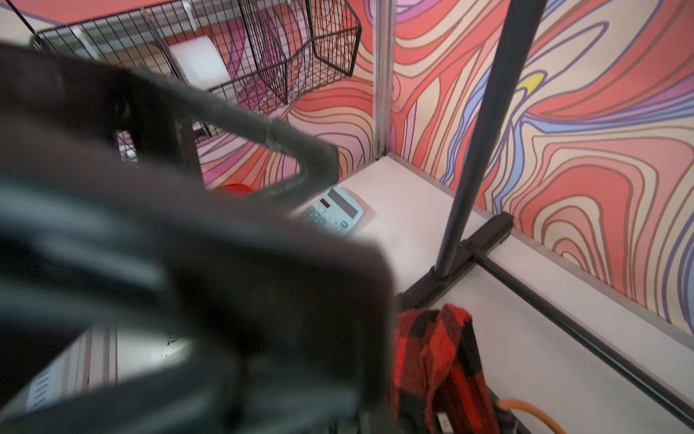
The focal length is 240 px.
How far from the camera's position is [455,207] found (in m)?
0.302

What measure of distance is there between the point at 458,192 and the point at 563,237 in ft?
1.048

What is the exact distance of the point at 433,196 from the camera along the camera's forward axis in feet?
1.871

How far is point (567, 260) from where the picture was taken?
0.448 m

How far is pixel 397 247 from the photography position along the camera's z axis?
490 mm

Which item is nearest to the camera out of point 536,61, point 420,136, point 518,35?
point 518,35

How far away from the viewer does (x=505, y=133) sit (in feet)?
1.484

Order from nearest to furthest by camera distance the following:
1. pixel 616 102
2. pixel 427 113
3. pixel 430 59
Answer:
pixel 616 102, pixel 430 59, pixel 427 113

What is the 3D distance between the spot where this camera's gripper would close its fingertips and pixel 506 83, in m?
0.230

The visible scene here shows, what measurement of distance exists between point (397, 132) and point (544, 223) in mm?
388

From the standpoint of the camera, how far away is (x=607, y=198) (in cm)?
37.1

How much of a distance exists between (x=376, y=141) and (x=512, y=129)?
0.337 m

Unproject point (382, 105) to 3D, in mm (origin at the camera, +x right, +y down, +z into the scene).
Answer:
(124, -273, 639)

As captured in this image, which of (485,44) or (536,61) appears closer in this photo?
(536,61)

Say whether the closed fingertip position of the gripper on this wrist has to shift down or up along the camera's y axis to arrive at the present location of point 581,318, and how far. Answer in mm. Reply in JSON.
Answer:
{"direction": "down", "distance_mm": 94}

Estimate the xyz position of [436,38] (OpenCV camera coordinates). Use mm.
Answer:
(199, -326, 476)

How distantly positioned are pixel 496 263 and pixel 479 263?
0.025 metres

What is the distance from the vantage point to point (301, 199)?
0.292 ft

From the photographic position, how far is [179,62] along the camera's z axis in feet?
0.930

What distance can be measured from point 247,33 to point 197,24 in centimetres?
7.3

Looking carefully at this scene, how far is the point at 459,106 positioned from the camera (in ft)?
1.647

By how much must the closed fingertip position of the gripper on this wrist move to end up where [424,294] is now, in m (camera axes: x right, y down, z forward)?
(0.139, 0.065, 0.296)

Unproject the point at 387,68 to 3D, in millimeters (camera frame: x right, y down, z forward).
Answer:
(126, -331, 582)

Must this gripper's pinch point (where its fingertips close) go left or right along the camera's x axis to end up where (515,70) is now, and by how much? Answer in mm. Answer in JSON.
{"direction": "right", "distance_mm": 138}

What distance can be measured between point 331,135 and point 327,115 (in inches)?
1.98

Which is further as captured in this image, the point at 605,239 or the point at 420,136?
the point at 420,136

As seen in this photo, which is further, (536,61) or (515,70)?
(536,61)
